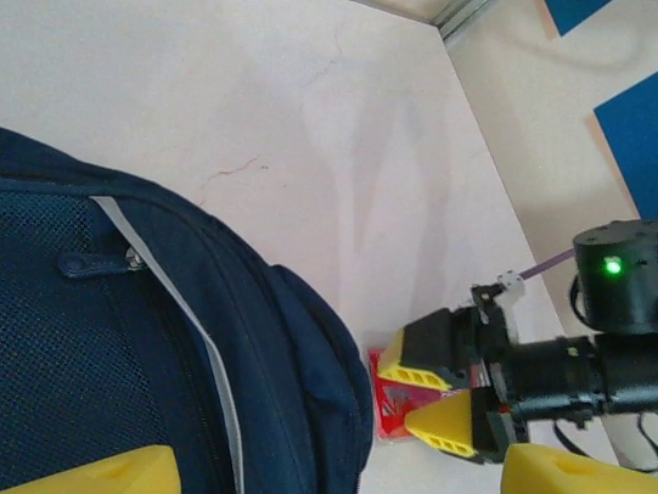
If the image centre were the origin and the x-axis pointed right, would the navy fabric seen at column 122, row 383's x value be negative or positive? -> negative
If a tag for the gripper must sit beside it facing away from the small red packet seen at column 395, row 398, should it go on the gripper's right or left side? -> left
